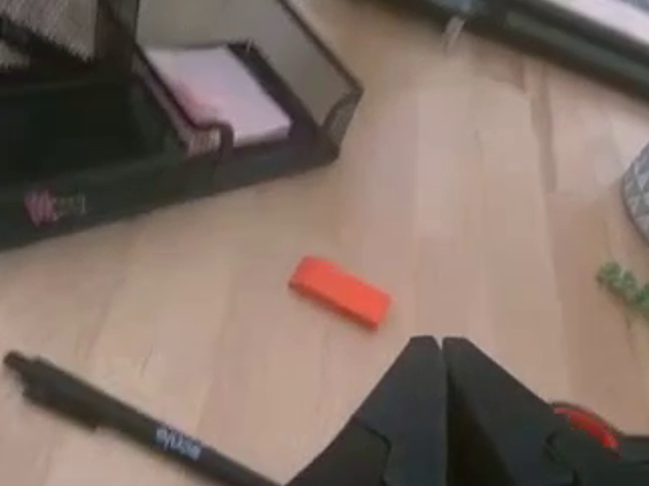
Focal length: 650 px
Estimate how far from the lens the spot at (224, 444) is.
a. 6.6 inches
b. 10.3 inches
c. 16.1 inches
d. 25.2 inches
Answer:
b
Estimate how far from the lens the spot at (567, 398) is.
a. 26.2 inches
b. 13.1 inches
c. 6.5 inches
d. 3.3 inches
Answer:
b
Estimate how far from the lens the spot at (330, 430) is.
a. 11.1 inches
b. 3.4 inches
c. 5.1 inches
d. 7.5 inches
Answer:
a
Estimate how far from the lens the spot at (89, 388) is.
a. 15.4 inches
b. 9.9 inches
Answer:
b
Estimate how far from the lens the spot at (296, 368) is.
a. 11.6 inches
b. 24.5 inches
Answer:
a
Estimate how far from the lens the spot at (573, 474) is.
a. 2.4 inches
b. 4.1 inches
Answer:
a
